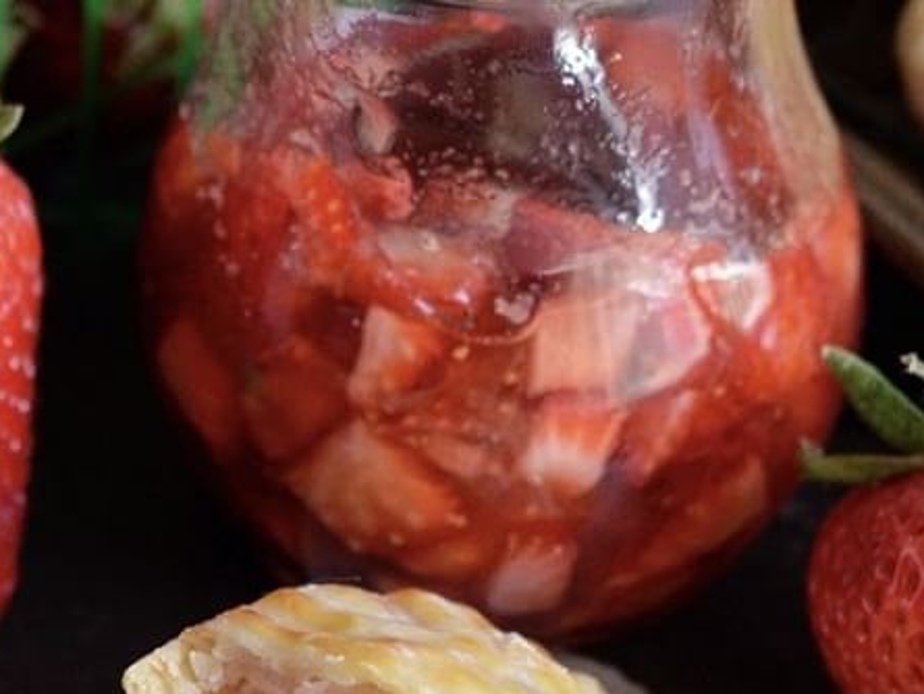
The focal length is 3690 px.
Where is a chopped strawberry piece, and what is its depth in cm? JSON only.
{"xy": [374, 493], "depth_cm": 38.1}
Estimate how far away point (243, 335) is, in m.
0.384
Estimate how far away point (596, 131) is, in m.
0.369
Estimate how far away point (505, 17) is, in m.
0.363
